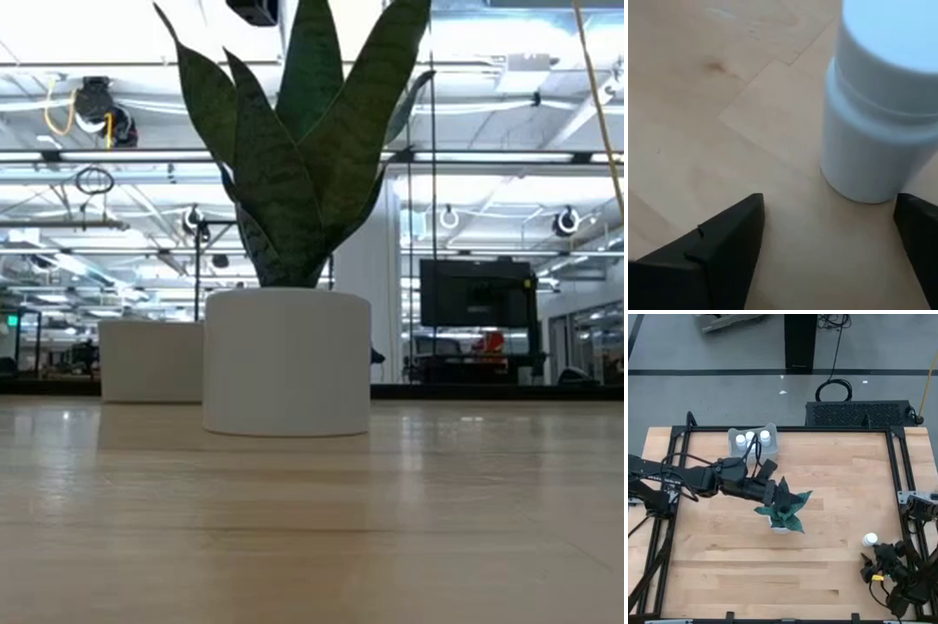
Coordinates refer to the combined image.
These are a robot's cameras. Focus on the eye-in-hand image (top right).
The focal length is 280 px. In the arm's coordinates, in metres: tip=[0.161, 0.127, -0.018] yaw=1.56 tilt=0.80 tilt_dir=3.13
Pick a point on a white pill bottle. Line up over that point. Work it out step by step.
White pill bottle: pixel (904, 103)
Spot straight below the gripper: (828, 203)
Error right in the picture ≈ 0.010 m
Error up in the picture ≈ 0.003 m
Picture right, in the arm's axes = (cos(yaw), sin(yaw)) = (cos(1.56), sin(1.56)) = (0.011, 1.000)
Picture up, in the arm's axes = (-sin(yaw), cos(yaw)) = (-1.000, 0.011)
Move = error right × picture right + error up × picture up = 0.010 × (0.011, 1.000) + 0.003 × (-1.000, 0.011) = (-0.003, 0.010) m
Target = tip + move = (0.161, 0.127) + (-0.003, 0.010) = (0.158, 0.137) m
Distance to move = √((-0.003)² + 0.010²) = 0.010 m
Already lined up (within 0.02 m)? 0.010 < 0.02, so yes
